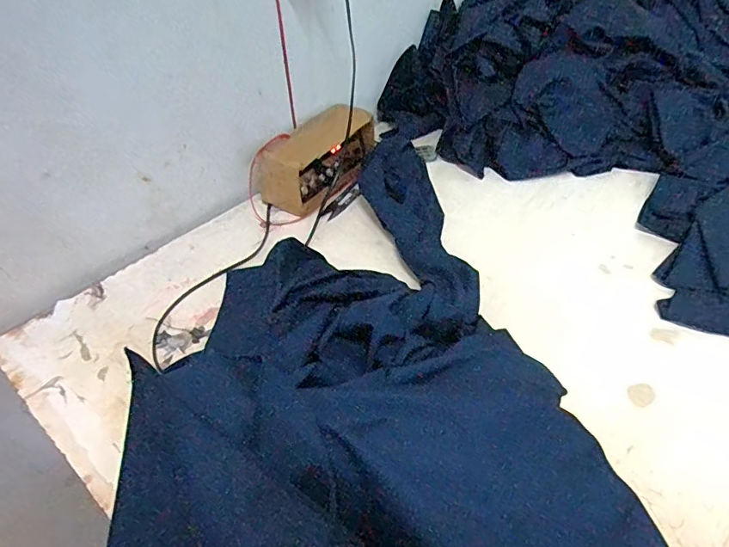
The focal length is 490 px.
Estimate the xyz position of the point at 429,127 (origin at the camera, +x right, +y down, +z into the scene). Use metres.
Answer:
(0.101, -0.228, 0.768)

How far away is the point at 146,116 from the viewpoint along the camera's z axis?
556 mm

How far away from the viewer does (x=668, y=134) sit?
0.686m

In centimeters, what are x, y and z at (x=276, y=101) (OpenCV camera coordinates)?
(-11.9, -23.2, 66.2)

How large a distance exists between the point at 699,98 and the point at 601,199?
0.206m

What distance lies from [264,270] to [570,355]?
1.074 feet

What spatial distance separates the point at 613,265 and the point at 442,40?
0.459 meters

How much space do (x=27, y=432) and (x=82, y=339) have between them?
21.6cm

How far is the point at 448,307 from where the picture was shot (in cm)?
44.2

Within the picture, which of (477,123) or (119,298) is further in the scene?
(477,123)

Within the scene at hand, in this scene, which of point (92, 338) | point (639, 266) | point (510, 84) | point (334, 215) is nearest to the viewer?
point (92, 338)

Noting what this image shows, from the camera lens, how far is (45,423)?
1.443 feet

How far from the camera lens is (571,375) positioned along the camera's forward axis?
46.3cm

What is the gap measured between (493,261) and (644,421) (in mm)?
231

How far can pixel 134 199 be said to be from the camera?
58.4 cm

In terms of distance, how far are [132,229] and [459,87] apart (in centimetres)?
51.4

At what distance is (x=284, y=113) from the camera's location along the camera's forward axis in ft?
2.219

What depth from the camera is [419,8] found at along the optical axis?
2.647 ft

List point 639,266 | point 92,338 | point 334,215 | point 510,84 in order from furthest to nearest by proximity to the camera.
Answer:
1. point 510,84
2. point 334,215
3. point 639,266
4. point 92,338

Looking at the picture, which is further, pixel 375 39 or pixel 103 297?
pixel 375 39

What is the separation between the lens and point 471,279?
1.591 feet

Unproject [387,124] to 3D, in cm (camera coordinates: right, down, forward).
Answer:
(3.8, -24.8, 82.0)

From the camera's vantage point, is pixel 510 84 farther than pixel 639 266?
Yes
